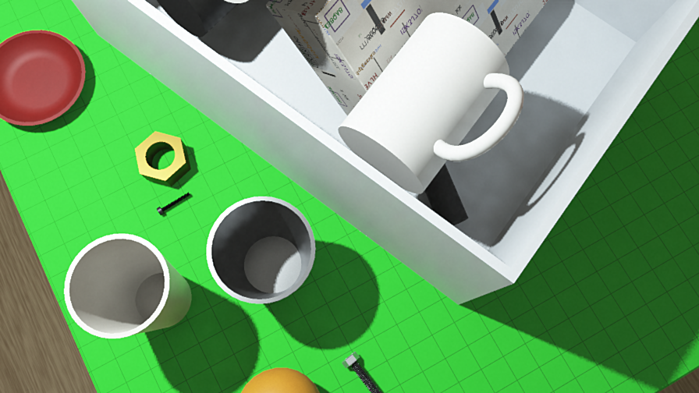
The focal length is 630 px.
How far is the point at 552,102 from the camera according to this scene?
565 mm

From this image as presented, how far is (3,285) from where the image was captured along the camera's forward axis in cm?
126.0

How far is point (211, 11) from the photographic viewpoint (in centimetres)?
49.7

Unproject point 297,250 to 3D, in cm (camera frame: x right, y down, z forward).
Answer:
(-4.3, 4.5, 52.8)

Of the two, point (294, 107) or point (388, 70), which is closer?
point (388, 70)

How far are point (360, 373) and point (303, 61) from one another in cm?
27.5

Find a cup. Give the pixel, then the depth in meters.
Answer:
(260,249), 0.527 meters

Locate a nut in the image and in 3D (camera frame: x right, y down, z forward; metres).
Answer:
(157,146), at (-0.164, -0.043, 0.539)

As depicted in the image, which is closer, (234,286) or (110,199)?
(234,286)

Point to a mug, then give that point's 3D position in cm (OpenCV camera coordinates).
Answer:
(432, 103), at (5.2, -5.9, 40.0)

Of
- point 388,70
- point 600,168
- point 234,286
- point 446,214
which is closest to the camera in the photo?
point 388,70

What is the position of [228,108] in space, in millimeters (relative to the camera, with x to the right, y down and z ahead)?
(-90, -65, 472)

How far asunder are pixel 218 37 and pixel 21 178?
21.0 cm

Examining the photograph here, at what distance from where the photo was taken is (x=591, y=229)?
541 millimetres

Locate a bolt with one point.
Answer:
(172, 203)

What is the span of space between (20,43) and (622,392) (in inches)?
23.24

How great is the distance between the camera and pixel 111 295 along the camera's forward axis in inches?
18.65

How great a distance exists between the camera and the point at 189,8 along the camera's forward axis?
489mm

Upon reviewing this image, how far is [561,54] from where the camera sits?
0.576 meters

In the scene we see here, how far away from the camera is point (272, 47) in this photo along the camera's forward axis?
1.877 ft

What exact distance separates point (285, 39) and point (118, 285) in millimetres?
258
